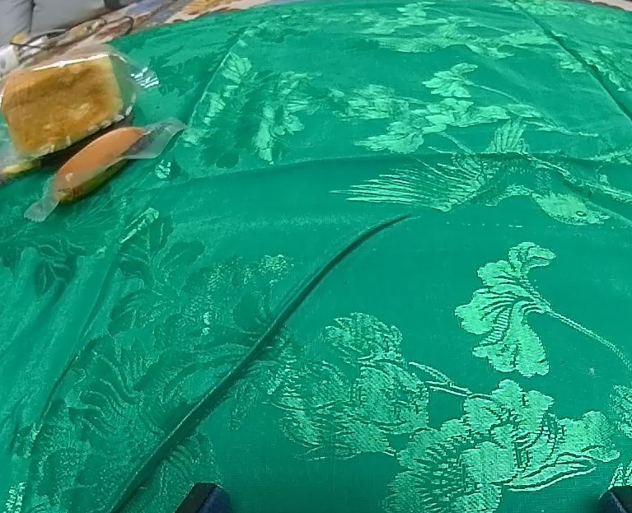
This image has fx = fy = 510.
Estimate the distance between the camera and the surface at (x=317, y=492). 11.4 centimetres.
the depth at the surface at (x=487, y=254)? 16.6 centimetres.
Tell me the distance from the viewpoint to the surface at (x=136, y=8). 102.9 centimetres.
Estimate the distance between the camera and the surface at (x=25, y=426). 14.2 centimetres.
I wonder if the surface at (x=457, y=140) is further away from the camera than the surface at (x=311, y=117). No.
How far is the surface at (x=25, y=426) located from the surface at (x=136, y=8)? 113.9 centimetres.
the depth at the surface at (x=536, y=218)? 17.8 centimetres.
